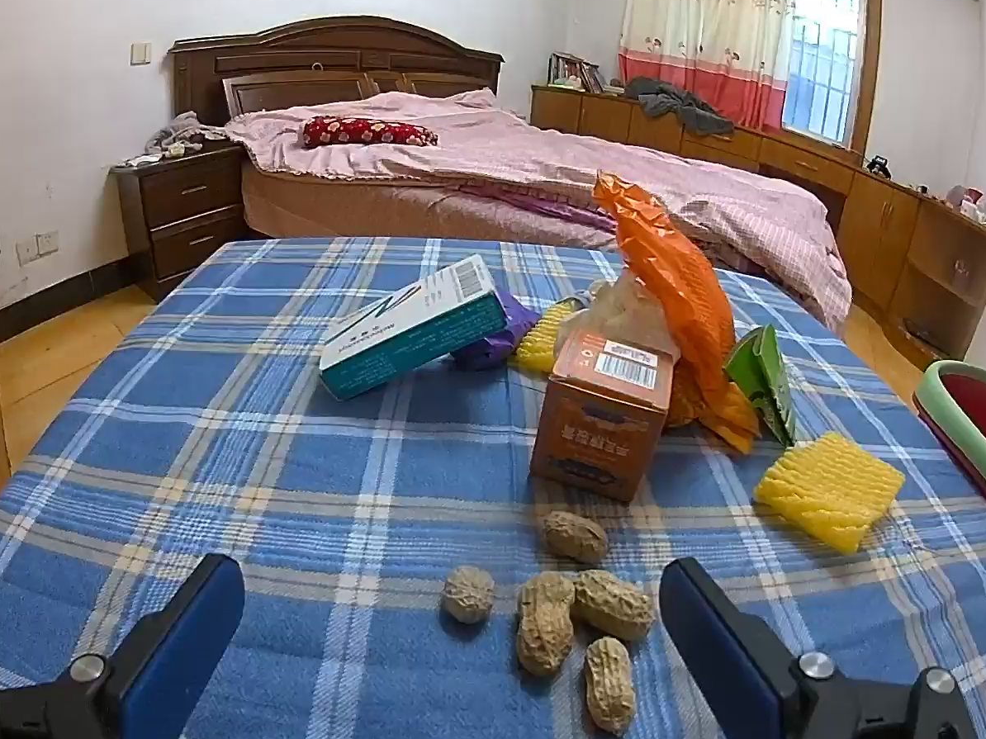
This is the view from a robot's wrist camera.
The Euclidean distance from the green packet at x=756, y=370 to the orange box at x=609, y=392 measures 10 cm.
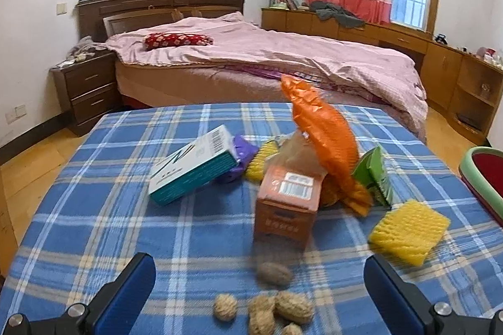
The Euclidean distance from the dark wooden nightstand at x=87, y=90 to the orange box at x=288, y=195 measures 179 cm.
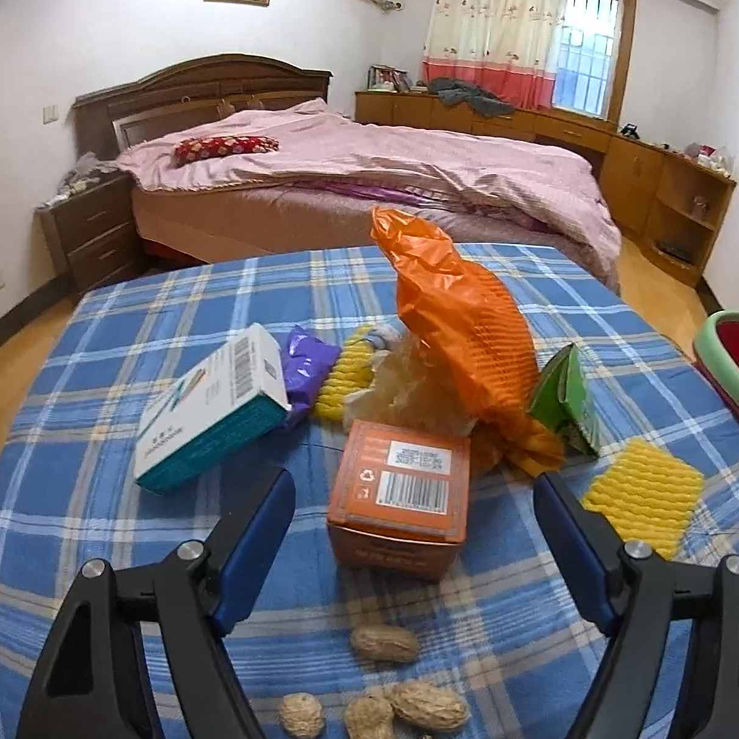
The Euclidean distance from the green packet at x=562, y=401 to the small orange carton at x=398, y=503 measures 9 cm.
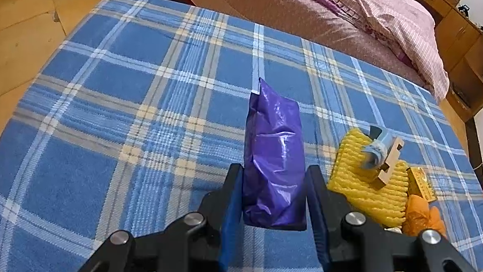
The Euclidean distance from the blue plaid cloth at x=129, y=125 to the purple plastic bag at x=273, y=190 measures 11 cm.
